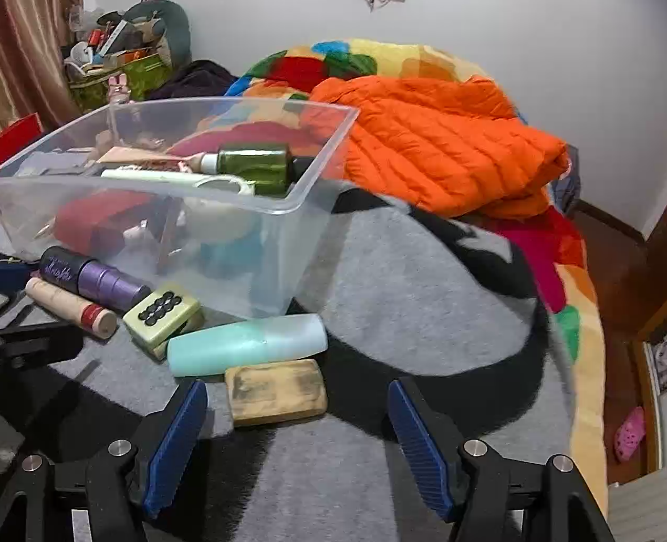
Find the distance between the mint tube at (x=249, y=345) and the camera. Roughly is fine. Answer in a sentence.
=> The photo places the mint tube at (x=249, y=345) at a depth of 13 centimetres.
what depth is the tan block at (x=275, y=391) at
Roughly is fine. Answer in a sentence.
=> The photo places the tan block at (x=275, y=391) at a depth of 12 centimetres.
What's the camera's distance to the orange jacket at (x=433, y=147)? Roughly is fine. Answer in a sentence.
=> Seen from the camera, the orange jacket at (x=433, y=147) lies at a depth of 43 centimetres.
